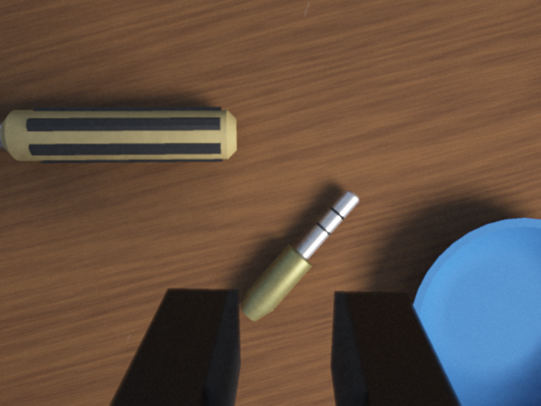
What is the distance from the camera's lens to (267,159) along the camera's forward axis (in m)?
0.165

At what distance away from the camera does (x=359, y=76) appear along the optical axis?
0.164 m

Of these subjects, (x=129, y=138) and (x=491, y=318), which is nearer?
(x=129, y=138)

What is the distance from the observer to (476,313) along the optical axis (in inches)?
6.77

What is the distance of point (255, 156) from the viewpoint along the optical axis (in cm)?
16.5

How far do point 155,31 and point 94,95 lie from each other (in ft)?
0.104

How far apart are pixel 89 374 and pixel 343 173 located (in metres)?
0.123

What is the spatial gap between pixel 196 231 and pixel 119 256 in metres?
0.030

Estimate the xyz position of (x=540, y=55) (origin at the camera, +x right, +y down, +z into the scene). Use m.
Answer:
(0.102, -0.056, 0.167)

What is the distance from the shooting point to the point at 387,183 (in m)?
0.169

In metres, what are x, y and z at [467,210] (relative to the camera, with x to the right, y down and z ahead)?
(0.076, 0.003, 0.172)

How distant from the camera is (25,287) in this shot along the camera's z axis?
0.165 metres

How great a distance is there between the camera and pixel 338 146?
0.546 feet

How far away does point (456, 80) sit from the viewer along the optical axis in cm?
16.6

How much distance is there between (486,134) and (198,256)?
0.389 ft

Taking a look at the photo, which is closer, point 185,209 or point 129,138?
point 129,138

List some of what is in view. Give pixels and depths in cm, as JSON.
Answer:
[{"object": "screwdriver", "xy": [119, 134], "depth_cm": 14.4}, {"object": "plug", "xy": [294, 262], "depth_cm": 15.8}, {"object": "bowl", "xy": [488, 313], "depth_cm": 17.2}]
